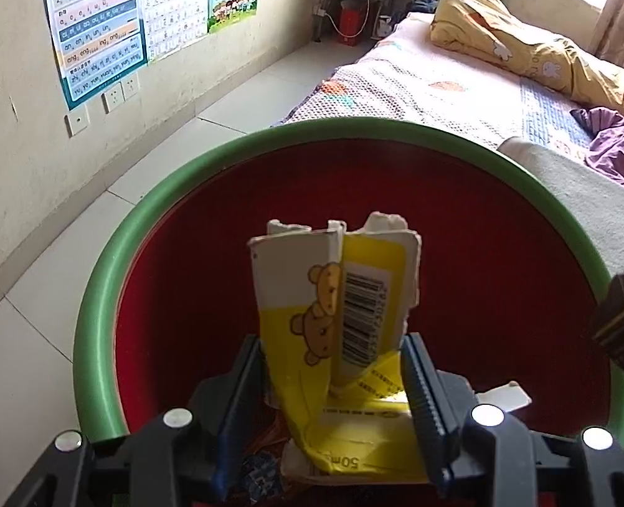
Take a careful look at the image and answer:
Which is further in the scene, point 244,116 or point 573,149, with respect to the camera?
point 244,116

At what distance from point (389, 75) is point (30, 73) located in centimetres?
113.4

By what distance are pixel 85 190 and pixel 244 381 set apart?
1.456 meters

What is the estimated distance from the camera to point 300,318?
0.085 m

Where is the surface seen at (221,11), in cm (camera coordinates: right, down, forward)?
(-43.7, -111.5, 148.8)

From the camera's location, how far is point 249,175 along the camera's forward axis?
0.191 metres

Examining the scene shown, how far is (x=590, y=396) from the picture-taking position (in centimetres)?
14.2

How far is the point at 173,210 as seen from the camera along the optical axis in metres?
0.159

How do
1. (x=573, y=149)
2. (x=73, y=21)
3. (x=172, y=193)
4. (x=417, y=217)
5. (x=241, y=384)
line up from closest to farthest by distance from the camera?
(x=241, y=384), (x=172, y=193), (x=417, y=217), (x=73, y=21), (x=573, y=149)

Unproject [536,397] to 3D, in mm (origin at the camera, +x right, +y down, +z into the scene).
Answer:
(124, 81, 176)

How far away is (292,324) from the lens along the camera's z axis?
0.278ft

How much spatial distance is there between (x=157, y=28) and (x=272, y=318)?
1550 millimetres

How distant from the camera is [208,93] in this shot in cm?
171.3

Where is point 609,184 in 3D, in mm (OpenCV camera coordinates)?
(318, -73, 315)

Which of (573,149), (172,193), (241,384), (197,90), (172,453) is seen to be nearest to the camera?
(172,453)

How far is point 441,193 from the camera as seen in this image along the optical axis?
216 mm

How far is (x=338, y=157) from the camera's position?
0.209 m

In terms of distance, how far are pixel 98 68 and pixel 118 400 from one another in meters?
1.358

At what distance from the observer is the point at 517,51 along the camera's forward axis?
1.291m

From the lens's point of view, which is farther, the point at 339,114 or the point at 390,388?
the point at 339,114

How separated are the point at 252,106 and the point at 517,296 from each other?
5.905ft

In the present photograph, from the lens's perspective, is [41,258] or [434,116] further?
[41,258]

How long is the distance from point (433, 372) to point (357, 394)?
0.068ft
